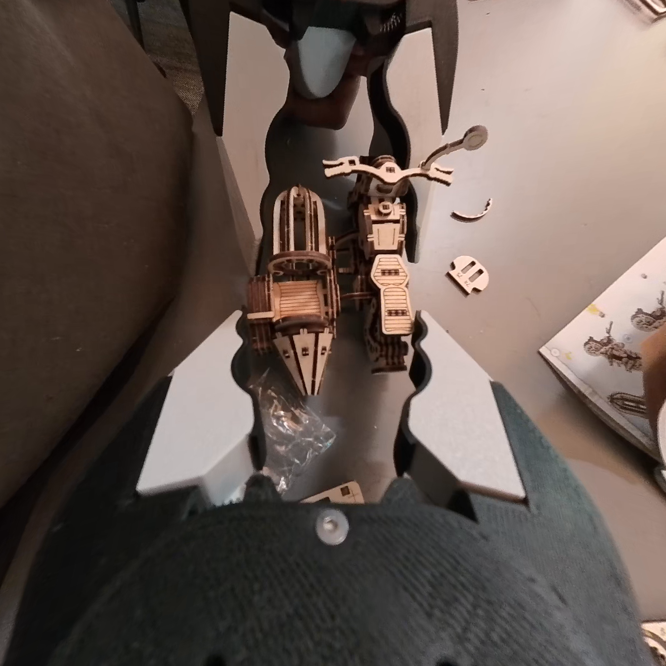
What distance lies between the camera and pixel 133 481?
60 millimetres

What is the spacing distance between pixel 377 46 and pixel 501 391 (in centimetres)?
15.9

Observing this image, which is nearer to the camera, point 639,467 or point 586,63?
point 639,467

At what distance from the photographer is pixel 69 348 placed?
0.352 feet

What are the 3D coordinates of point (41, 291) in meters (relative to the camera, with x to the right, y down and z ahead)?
(-0.101, -0.014, 0.097)

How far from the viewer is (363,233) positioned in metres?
0.145

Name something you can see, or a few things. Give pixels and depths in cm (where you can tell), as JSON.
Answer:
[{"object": "motorcycle", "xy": [387, 234], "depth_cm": 13.9}, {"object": "clear plastic bag", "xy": [292, 425]}]

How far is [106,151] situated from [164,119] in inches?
2.59

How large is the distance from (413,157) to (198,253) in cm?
13.8

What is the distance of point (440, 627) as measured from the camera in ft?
0.129

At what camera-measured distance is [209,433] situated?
0.071 m

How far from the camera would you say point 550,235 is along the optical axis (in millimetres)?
203

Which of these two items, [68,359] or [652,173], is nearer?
[68,359]

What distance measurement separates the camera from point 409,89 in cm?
12.8

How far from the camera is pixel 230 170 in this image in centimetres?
12.6

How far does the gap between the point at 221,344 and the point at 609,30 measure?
1.451 ft

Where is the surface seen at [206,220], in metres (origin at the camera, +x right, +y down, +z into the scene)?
(-0.085, -0.075, 0.187)

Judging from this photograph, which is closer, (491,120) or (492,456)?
(492,456)
